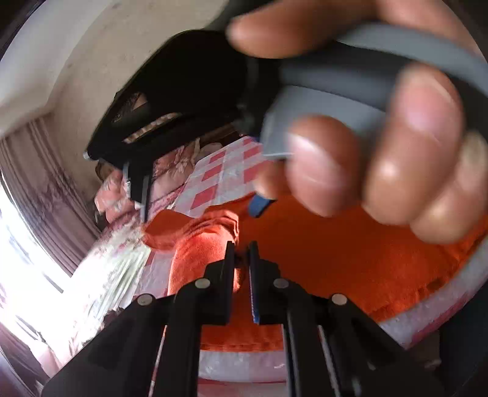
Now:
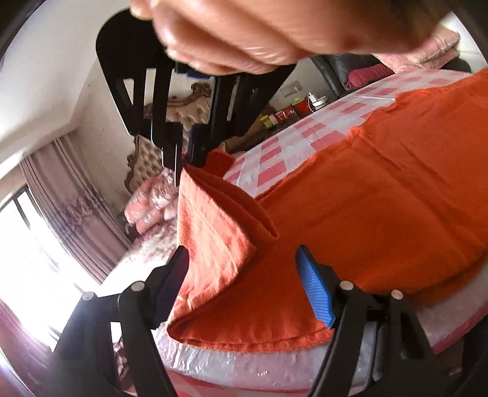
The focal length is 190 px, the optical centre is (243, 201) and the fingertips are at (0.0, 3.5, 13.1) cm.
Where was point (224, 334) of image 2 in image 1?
[233, 337]
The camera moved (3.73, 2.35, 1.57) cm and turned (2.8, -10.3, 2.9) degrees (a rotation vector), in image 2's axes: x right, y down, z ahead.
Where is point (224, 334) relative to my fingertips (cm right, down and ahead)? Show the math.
In image 1: (233, 337)
Lens distortion: too large to triangulate
Depth by eye ~ 11.1 cm
Right of the camera ~ -1.4 cm
Down from the camera ~ 9.5 cm
Offset = (right, down, depth) - fingertips = (-1.4, 9.5, 11.1) - (0.0, 3.5, 13.1) = (-1.4, 6.0, -2.0) cm
Between the fingers? no
